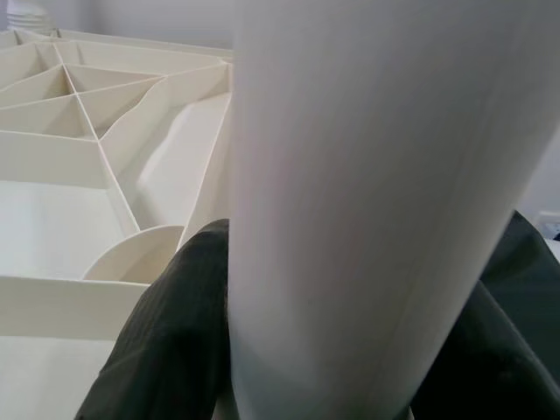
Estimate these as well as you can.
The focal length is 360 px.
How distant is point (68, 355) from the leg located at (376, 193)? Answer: About 13.1 cm
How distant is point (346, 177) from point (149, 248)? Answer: About 11.5 cm
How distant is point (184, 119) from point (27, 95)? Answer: About 12.4 cm
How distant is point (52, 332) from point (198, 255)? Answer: About 10.2 cm
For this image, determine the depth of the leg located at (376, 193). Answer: About 5.0 cm
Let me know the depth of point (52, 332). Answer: About 13.1 cm
